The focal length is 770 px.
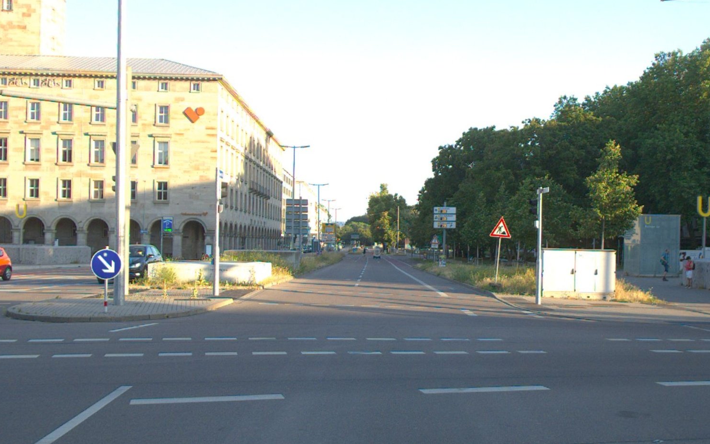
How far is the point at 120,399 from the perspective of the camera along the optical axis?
26.7ft

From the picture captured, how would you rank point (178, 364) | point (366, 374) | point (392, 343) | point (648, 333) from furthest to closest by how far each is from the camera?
1. point (648, 333)
2. point (392, 343)
3. point (178, 364)
4. point (366, 374)

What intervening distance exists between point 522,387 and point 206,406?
3.64m

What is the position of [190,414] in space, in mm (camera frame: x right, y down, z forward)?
(-1591, 1776, 7517)

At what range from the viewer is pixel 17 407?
7.81 m

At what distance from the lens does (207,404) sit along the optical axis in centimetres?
805

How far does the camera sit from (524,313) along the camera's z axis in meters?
22.0

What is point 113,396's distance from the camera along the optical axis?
8392 mm

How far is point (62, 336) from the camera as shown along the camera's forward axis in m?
14.1

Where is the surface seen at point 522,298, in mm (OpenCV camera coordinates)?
(6075, 2650, 27646)

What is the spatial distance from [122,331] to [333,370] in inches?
262

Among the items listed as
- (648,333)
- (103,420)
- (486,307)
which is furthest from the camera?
(486,307)

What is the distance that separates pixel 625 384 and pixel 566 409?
194cm

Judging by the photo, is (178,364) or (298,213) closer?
(178,364)

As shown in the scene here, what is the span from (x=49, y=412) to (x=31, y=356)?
4.31 m

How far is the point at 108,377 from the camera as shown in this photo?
9.74m

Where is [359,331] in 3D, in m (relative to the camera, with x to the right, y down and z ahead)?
(0.10, 2.14, 15.77)

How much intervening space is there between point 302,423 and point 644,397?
155 inches

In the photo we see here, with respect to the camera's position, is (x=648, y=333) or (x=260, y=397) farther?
(x=648, y=333)

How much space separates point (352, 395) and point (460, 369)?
8.33ft

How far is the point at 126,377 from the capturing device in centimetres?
968

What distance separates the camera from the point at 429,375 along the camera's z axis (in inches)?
390

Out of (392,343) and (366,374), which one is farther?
(392,343)
